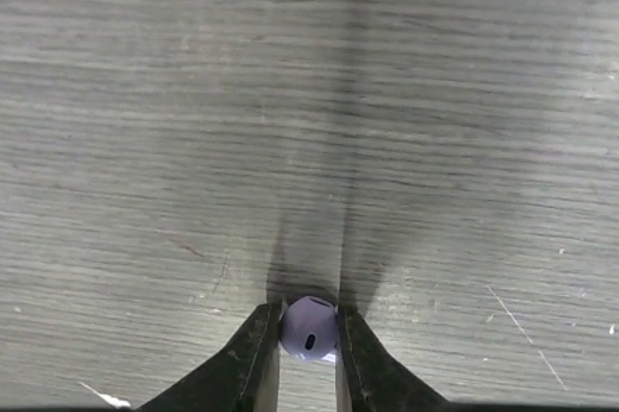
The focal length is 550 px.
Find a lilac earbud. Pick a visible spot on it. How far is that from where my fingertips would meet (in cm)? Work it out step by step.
Where the fingertips would meet: pixel (303, 317), depth: about 14.9 cm
Lilac earbud: pixel (309, 319), depth: about 14.2 cm
Ahead = object depth - fingertip depth = 14.2 - 14.9 = -0.7 cm
Right of the fingertips: about 0.2 cm
Down from the fingertips: about 0.0 cm
Straight-line distance = sqrt(ahead^2 + right^2 + down^2) = sqrt((-0.7)^2 + 0.2^2 + 0.0^2) = 0.7 cm
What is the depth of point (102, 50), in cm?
10.5
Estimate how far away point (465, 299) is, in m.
0.138
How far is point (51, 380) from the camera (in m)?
0.199
